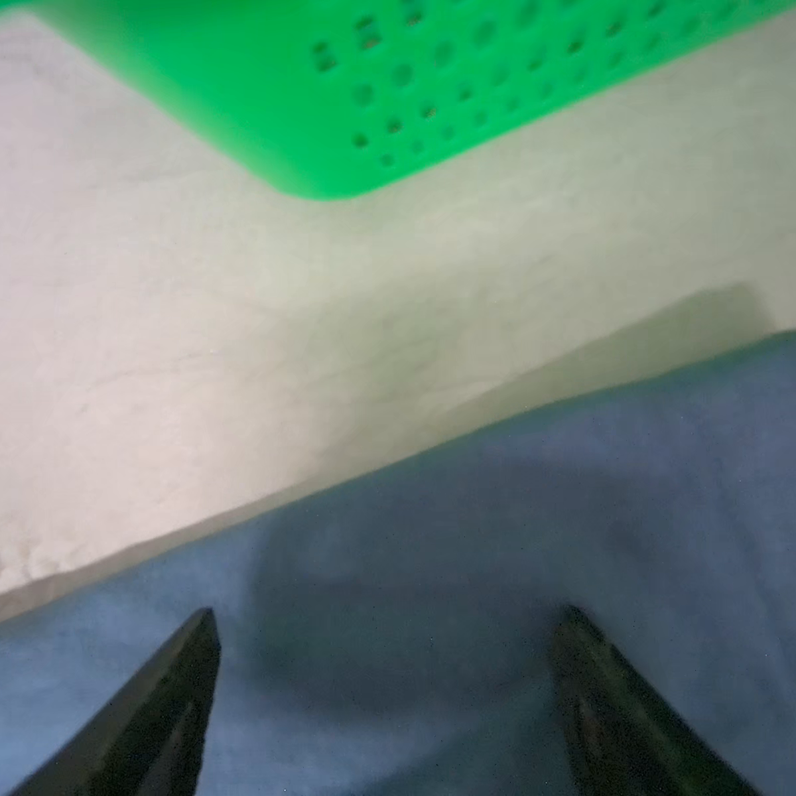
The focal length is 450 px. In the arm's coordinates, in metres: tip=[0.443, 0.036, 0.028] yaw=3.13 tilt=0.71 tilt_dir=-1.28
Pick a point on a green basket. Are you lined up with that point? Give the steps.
Green basket: pixel (342, 92)
Where the gripper would land if it went straight down: (388, 639)
Error right in the image ≈ 0.003 m
Error up in the image ≈ 0.093 m
Image right, in the arm's axes = (cos(yaw), sin(yaw)) = (cos(3.13), sin(3.13)) = (-1.000, 0.012)
Image up, in the arm's axes = (-sin(yaw), cos(yaw)) = (-0.012, -1.000)
Move = error right · image right + error up · image up = 0.003 · (-1.000, 0.012) + 0.093 · (-0.012, -1.000) = (-0.004, -0.093) m
Target = tip + move = (0.443, 0.036) + (-0.004, -0.093) = (0.439, -0.057) m
Distance to move = √((-0.004)² + (-0.093)²) = 0.093 m
Lined up (within 0.02 m)? 0.093 ≥ 0.02, so no
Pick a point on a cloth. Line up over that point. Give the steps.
Cloth: pixel (687, 501)
Where the gripper would land if it went straight down: (388, 639)
Error right in the image ≈ 0.064 m
Error up in the image ≈ 0.028 m
Image right, in the arm's axes = (cos(yaw), sin(yaw)) = (cos(3.13), sin(3.13)) = (-1.000, 0.012)
Image up, in the arm's axes = (-sin(yaw), cos(yaw)) = (-0.012, -1.000)
Move = error right · image right + error up · image up = 0.064 · (-1.000, 0.012) + 0.028 · (-0.012, -1.000) = (-0.064, -0.027) m
Target = tip + move = (0.443, 0.036) + (-0.064, -0.027) = (0.379, 0.009) m
Distance to move = √((-0.064)² + (-0.027)²) = 0.069 m
Already lined up (within 0.02 m)? 0.069 ≥ 0.02, so no
